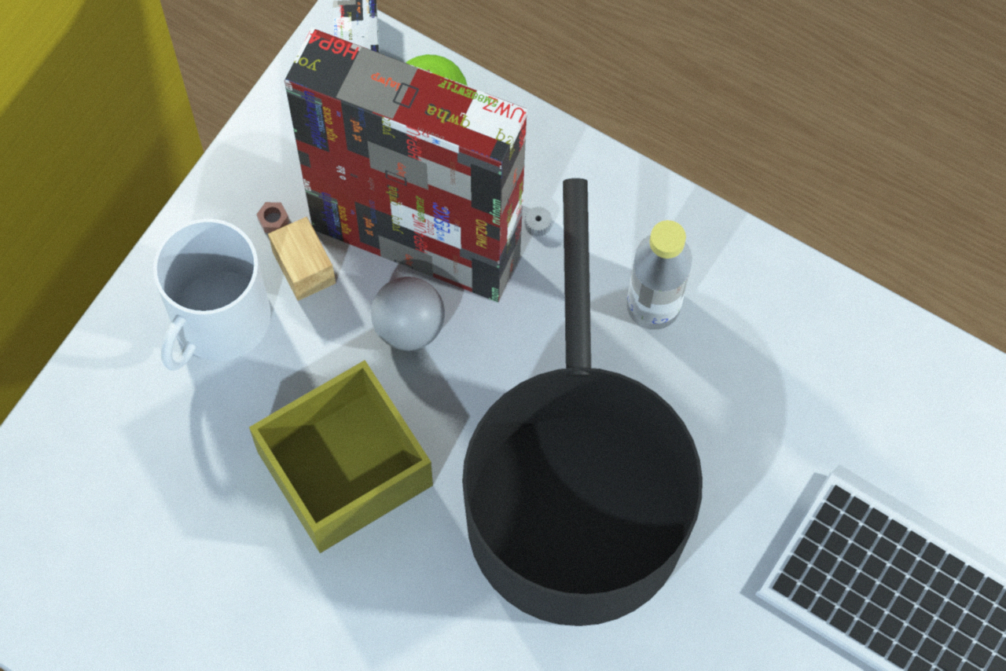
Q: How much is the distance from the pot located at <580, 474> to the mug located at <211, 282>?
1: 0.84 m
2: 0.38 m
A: 2
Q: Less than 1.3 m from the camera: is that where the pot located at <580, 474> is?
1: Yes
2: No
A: 2
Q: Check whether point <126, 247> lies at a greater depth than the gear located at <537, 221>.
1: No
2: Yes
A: 2
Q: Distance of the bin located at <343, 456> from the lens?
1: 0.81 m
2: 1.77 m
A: 2
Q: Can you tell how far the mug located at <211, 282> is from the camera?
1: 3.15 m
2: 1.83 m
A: 2
